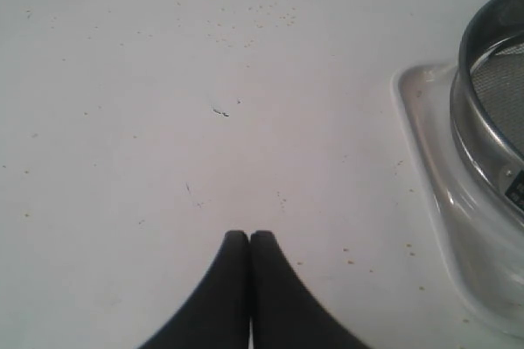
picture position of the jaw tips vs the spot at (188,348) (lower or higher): Higher
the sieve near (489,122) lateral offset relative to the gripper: Right 12.0 cm
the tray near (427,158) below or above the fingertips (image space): Above
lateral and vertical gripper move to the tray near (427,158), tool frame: Right 11.2 cm; down 2.9 cm
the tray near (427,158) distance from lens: 26.8 cm
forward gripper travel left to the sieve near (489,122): 10.5 cm
